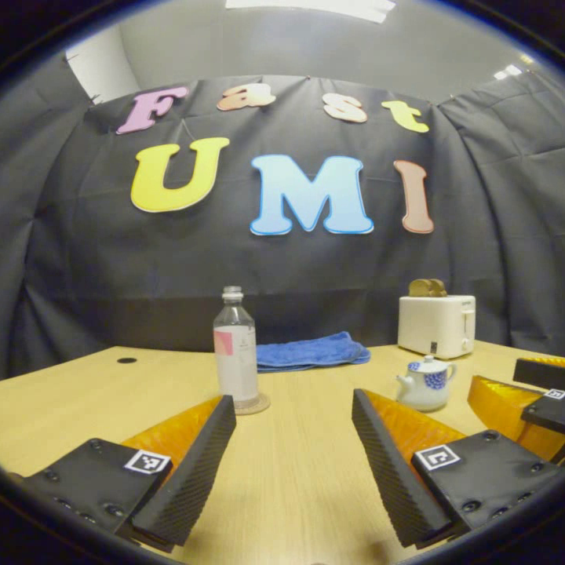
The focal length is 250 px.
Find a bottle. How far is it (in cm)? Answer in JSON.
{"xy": [235, 322], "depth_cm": 35.0}
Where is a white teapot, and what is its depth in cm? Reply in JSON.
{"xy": [423, 393], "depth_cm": 28.1}
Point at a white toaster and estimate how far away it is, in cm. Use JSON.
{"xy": [433, 316], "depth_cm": 53.6}
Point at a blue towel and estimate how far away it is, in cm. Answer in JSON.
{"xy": [297, 355], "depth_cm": 57.6}
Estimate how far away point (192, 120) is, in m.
0.73
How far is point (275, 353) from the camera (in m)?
0.60
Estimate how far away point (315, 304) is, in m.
0.71
